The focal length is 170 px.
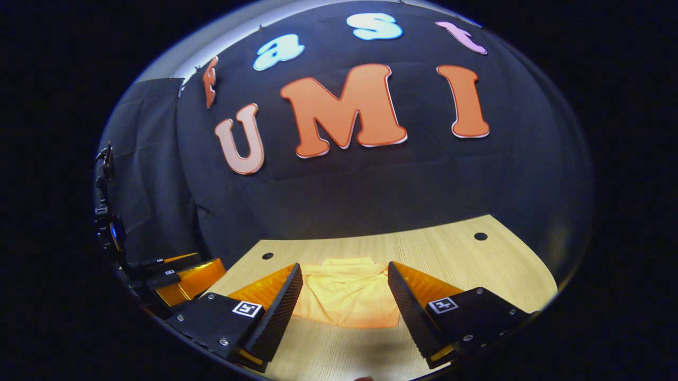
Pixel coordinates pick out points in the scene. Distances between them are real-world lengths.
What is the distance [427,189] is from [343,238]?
0.382 meters

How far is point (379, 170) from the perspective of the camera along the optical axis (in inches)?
21.14

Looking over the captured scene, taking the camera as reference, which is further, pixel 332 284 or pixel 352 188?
pixel 352 188

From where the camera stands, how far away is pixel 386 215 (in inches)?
24.03

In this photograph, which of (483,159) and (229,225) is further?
(229,225)

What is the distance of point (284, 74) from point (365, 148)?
1.388 feet

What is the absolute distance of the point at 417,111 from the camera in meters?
0.424

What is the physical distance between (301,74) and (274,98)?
0.134 meters

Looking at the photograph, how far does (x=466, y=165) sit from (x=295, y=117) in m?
0.613

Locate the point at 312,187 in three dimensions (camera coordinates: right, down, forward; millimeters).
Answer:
(-98, -32, 607)

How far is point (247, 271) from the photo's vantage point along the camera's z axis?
19.97 inches

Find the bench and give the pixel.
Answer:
[492, 270]

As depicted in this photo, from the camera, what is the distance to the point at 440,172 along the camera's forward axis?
1.642 feet

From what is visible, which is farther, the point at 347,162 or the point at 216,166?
the point at 216,166

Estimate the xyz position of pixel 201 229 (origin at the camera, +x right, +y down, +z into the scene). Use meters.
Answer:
(-0.703, 0.201, 0.636)

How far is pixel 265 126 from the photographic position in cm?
53.0

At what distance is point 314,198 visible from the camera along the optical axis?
62.8 centimetres

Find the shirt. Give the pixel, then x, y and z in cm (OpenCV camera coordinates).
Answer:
[344,299], at (1.1, 28.9, 34.5)

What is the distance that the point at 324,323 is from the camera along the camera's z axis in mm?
274
